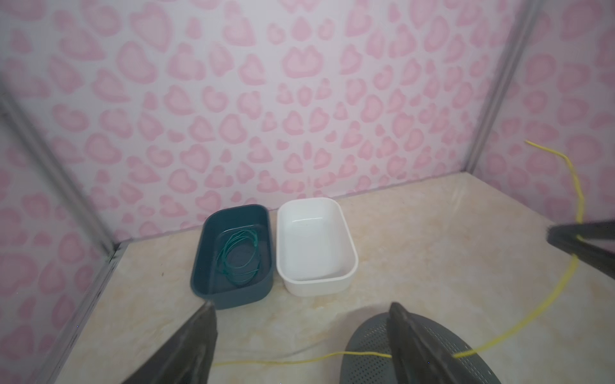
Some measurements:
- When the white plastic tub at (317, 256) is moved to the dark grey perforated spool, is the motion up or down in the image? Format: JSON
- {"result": "down"}
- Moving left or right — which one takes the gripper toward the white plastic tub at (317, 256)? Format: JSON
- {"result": "right"}
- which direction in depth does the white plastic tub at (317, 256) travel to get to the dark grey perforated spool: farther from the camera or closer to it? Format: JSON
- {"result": "closer"}
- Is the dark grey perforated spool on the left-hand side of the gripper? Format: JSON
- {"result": false}
